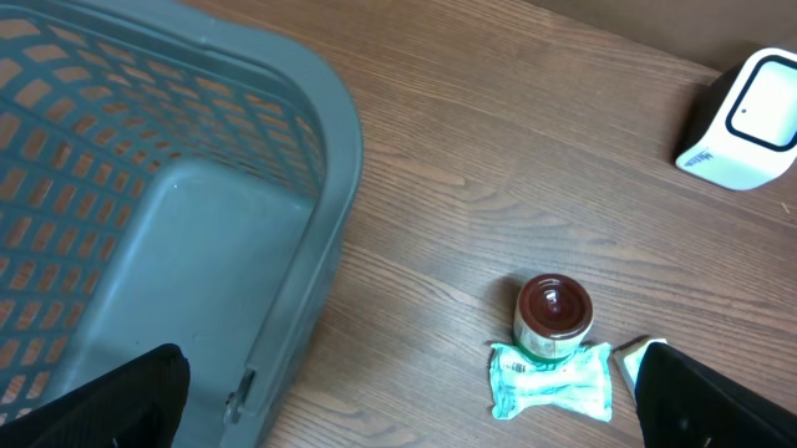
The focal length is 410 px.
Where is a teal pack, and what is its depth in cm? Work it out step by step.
Position in the image: (568, 383)
Opposite edges: (491, 382), (610, 382)
Apparent size = 610 - 491 = 119 px
Real size ≈ 11.9 cm
Depth = focal length · real size / apparent size = 410 · 11.9 / 119 = 41.0 cm
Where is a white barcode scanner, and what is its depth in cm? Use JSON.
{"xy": [740, 141], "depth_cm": 41.7}
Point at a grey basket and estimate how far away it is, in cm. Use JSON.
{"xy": [181, 138], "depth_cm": 39.6}
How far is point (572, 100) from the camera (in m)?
0.496
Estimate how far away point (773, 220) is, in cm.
46.4
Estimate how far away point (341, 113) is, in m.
0.199
